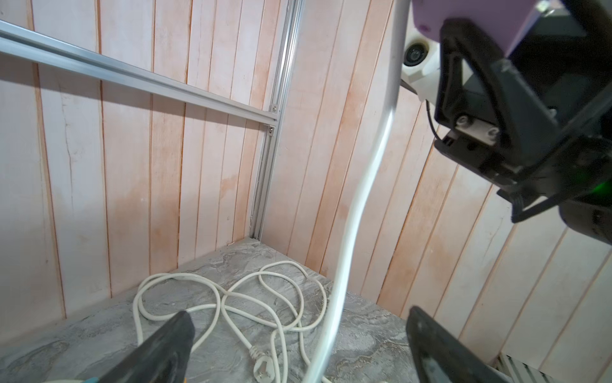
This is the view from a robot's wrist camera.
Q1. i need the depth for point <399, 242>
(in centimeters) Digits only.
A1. 57.6

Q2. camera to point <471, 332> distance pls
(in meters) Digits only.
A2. 0.527

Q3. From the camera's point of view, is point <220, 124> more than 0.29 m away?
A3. yes

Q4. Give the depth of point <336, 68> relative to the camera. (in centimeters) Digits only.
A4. 59.2

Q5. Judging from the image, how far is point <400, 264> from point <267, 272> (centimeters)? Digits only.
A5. 35.9

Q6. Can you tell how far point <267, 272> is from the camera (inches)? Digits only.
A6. 21.7

